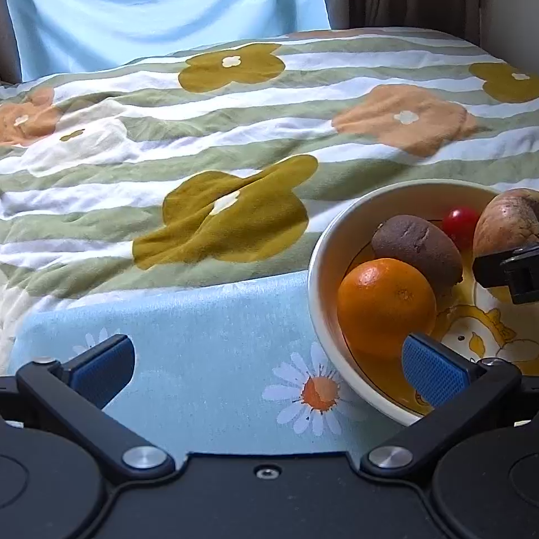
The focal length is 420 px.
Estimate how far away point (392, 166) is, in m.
0.648
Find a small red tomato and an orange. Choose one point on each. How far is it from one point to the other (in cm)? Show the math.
Small red tomato: at (458, 222), depth ≈ 27.8 cm
Orange: at (384, 300), depth ≈ 21.3 cm
Offset in the image plane ≈ 8.9 cm
Depth offset = 27.8 − 21.3 = 6.5 cm
Distance = √(offset in the image plane² + depth offset²) = √(8.9² + 6.5²) = 11.0 cm
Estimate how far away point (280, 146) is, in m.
0.736
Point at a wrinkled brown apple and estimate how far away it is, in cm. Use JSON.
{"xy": [520, 217], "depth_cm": 20.1}
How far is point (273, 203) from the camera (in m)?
0.597
